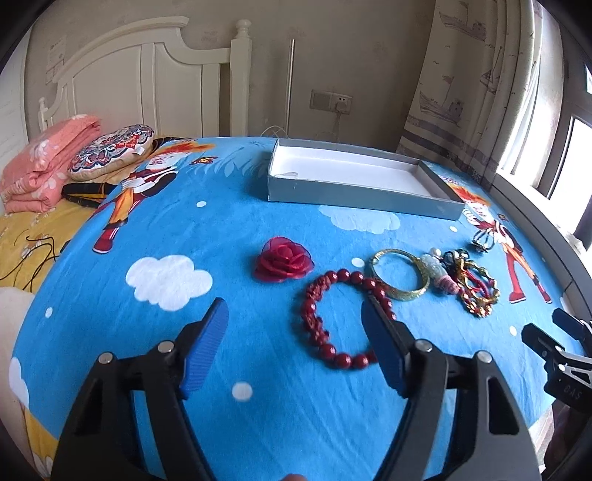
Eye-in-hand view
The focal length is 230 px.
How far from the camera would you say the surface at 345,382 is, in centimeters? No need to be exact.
13

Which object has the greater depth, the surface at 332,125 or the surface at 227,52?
surface at 332,125

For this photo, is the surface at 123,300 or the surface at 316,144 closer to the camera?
surface at 123,300

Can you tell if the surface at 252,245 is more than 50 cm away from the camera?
no

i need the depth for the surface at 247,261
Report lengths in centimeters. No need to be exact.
20

